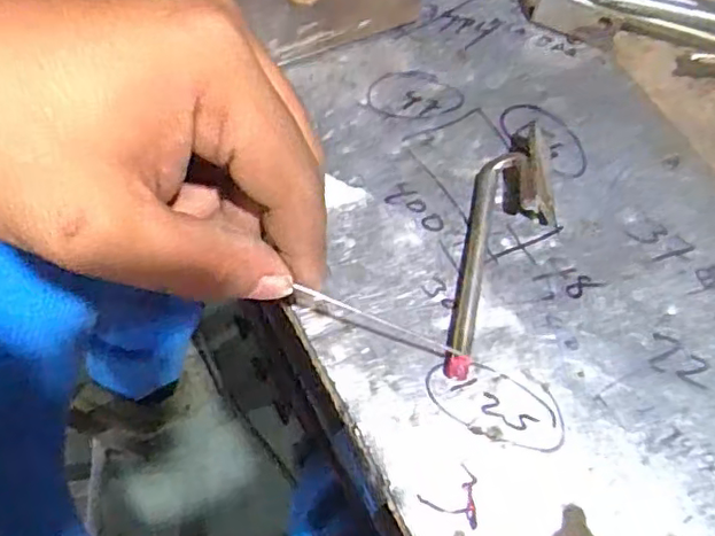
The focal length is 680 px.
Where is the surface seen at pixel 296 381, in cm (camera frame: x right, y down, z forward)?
(-9.1, 17.0, 101.2)

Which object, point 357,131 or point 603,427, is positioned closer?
point 603,427

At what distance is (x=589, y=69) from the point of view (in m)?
0.323

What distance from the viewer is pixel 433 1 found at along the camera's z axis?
0.339 metres

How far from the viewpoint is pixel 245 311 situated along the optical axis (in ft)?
3.512

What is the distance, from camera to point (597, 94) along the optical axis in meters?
0.316

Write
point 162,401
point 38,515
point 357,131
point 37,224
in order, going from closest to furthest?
point 37,224 → point 357,131 → point 38,515 → point 162,401

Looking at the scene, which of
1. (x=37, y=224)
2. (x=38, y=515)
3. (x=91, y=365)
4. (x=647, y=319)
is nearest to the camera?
(x=37, y=224)

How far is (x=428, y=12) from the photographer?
13.30 inches

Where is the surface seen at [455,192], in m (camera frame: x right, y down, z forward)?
(0.043, -0.033, 0.296)

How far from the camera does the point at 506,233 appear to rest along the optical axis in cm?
28.8

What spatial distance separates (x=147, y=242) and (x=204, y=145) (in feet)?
0.102

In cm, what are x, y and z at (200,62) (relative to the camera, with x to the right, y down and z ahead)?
(-3.9, -5.1, 17.0)

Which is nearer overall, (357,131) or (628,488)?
(628,488)

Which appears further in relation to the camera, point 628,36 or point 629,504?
point 628,36

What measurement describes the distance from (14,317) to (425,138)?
0.852 feet

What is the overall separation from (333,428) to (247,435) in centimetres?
13.0

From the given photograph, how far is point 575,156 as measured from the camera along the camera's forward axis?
30.3 centimetres

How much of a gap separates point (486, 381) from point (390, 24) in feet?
0.575

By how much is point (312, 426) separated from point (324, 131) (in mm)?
732

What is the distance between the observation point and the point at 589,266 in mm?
280

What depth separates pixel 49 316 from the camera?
1.325ft

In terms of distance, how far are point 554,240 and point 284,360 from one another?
0.783 metres
